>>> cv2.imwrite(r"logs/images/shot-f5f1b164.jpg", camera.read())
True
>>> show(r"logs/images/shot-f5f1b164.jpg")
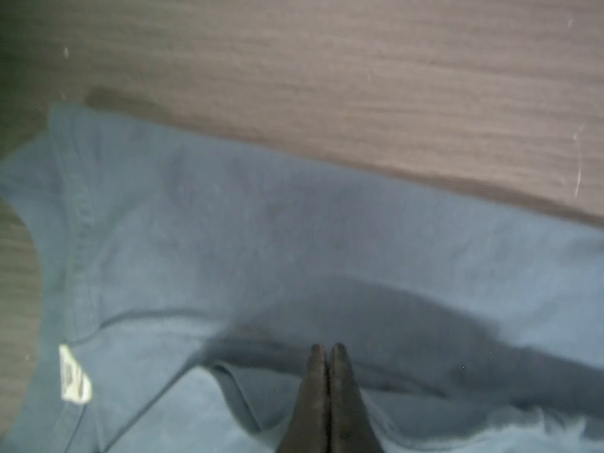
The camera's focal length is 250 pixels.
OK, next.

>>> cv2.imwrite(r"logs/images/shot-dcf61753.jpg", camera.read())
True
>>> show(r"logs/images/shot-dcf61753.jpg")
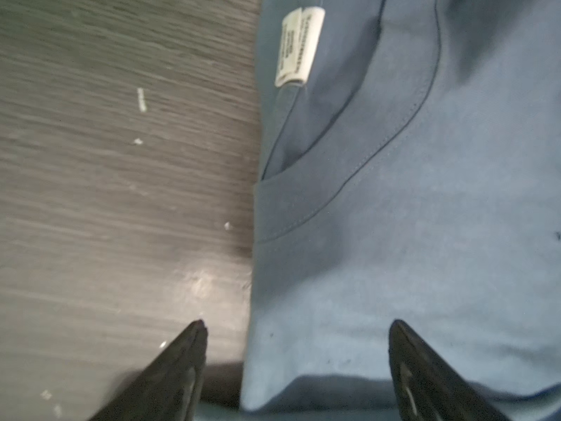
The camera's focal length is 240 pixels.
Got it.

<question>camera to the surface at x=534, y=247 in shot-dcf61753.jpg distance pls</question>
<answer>110 mm.</answer>
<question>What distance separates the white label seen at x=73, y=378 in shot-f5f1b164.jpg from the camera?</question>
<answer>141 mm.</answer>
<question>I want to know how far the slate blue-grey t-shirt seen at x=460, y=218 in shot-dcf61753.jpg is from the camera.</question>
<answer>105 mm.</answer>
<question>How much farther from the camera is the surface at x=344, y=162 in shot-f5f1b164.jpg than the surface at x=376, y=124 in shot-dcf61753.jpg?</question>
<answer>28 mm.</answer>
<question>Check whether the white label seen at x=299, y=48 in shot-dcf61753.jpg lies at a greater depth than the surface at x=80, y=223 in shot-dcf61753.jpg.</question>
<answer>No.</answer>
